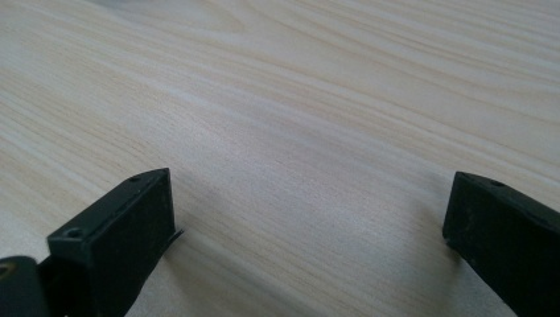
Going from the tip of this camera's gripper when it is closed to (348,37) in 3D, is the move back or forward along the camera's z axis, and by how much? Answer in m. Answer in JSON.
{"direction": "forward", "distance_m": 0.028}

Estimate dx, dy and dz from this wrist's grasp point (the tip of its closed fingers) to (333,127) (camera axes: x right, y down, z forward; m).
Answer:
(0.013, -0.019, 0.003)

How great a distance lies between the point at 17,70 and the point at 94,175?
0.07m

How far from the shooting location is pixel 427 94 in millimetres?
123

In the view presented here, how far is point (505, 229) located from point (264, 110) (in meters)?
0.09

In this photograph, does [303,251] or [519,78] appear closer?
[303,251]

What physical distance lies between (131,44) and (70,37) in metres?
0.03

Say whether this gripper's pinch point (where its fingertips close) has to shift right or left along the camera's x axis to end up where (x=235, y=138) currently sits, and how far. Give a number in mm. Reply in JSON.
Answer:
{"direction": "left", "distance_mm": 26}

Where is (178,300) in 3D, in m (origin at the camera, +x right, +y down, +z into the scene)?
(-0.031, 0.043, 0.087)

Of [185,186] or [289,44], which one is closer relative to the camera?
[185,186]

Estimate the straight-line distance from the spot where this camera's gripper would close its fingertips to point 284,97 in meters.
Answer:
0.04

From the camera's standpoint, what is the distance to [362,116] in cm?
11.8

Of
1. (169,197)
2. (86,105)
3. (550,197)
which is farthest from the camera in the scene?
(86,105)

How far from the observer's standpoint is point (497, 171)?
0.350 ft

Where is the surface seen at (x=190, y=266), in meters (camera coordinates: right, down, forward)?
(-0.028, 0.034, 0.091)

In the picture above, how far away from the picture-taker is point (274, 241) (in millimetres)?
95

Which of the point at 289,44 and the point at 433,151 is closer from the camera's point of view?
the point at 433,151

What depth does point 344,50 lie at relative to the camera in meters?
0.14

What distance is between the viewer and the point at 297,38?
0.14 m

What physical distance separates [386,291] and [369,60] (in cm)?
9.8

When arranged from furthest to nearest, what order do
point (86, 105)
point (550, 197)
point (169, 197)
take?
point (86, 105) → point (550, 197) → point (169, 197)

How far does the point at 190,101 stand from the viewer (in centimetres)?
12.2

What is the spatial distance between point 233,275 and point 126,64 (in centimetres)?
10.7

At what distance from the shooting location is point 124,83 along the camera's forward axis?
12.7 cm

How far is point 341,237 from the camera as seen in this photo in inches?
3.76

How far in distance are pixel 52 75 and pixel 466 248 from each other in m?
0.17

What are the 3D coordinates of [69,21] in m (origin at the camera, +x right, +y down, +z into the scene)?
(-0.108, -0.070, 0.147)
